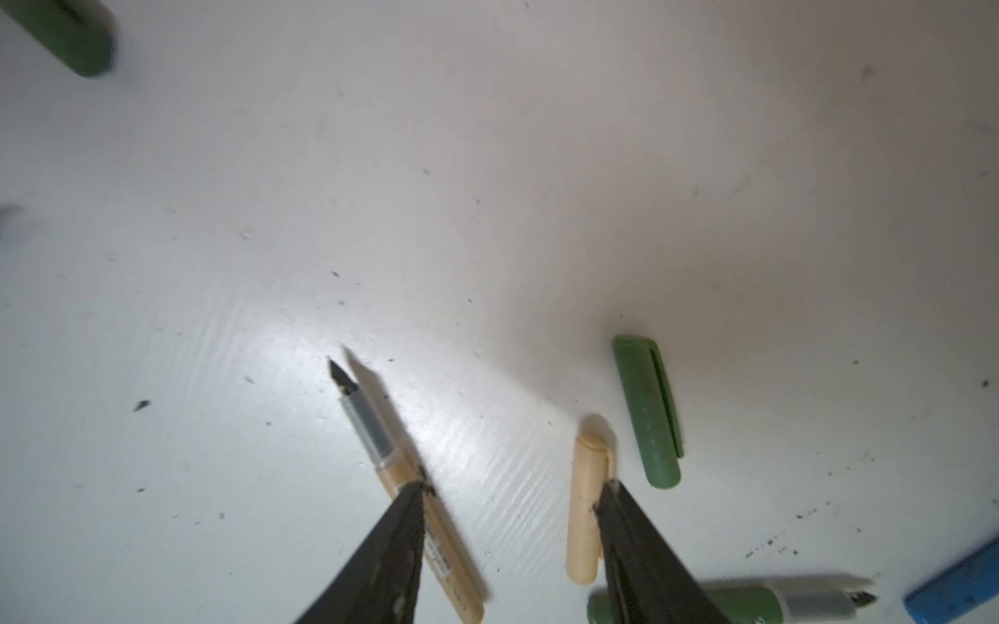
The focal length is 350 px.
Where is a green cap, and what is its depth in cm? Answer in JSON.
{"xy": [645, 411], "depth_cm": 13.2}
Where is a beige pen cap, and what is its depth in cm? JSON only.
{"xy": [587, 502], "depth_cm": 14.1}
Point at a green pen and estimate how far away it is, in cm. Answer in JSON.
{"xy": [768, 602], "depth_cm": 14.7}
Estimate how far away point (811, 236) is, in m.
0.129
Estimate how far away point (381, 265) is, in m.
0.130
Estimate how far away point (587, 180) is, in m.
0.125
